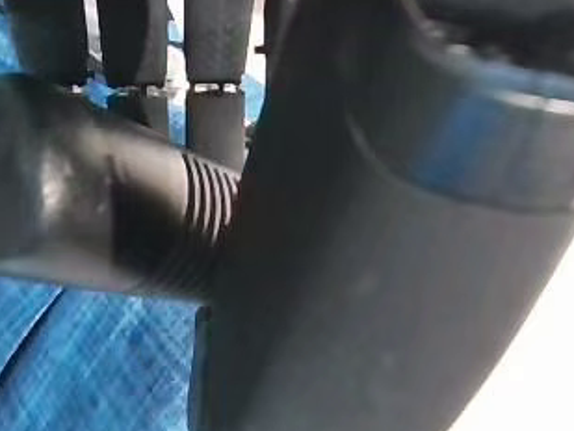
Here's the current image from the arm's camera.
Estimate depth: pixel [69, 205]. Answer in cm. 7.7cm.
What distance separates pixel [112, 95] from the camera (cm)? 13.7cm.
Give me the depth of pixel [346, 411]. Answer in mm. 72mm.
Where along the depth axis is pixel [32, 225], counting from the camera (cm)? 7.3cm.
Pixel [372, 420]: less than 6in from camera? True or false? True.
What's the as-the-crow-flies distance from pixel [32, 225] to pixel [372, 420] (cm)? 5.0cm.
